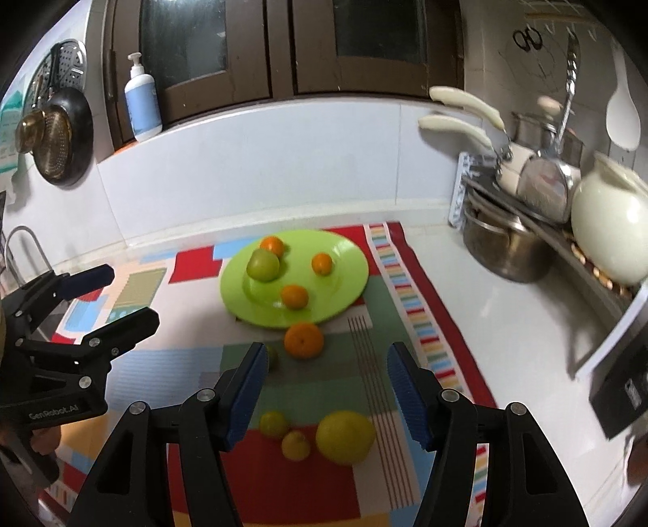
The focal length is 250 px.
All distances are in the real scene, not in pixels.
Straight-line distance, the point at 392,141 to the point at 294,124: 0.173 m.
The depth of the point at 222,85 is 0.327 m.
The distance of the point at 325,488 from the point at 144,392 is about 0.240 m.
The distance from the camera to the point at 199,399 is 0.069 m.
